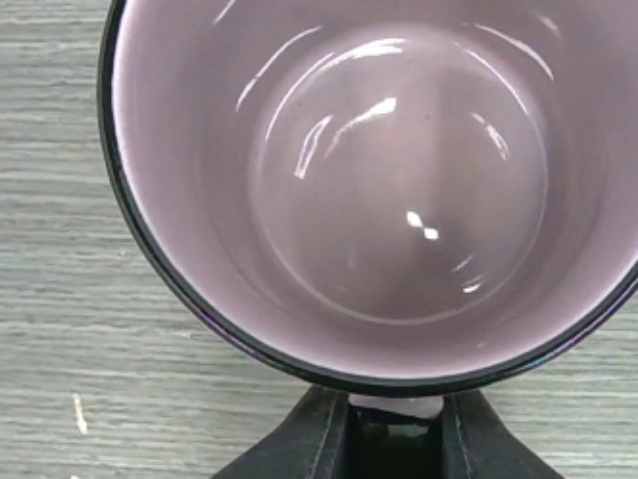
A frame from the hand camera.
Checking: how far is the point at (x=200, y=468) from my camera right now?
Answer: 20 cm
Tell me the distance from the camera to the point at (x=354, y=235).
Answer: 15 cm
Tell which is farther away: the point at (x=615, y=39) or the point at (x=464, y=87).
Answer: the point at (x=464, y=87)
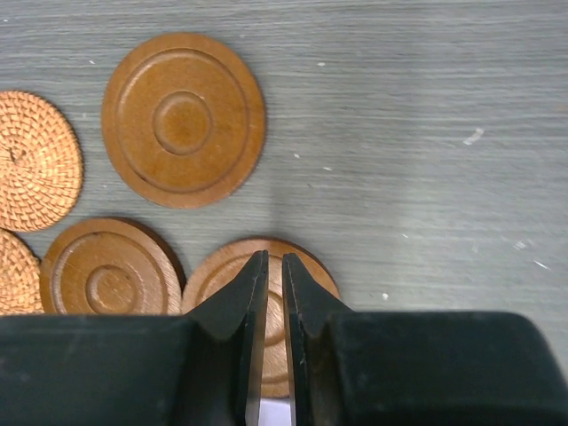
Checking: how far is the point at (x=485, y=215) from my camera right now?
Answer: 21 cm
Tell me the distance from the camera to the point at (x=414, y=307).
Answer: 22 cm
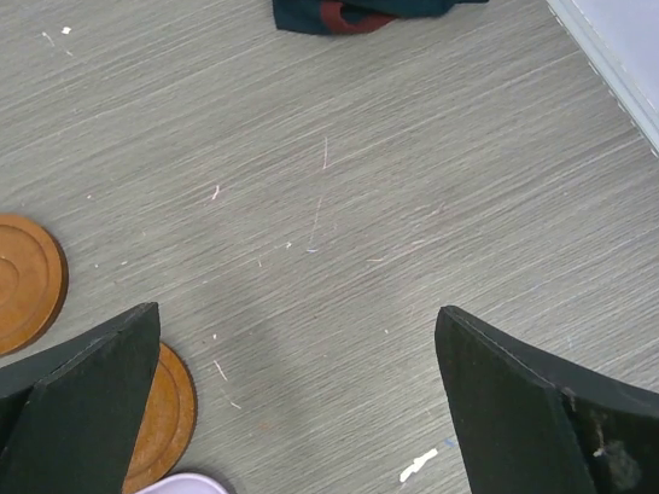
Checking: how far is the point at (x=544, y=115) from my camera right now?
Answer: 40 cm
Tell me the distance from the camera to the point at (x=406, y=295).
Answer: 35 cm
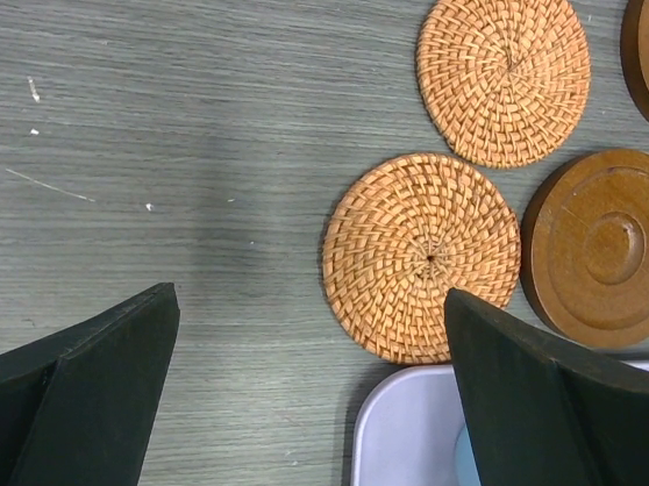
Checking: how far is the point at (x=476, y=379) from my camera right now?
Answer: 12 cm
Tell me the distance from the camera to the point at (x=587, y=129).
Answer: 25 cm
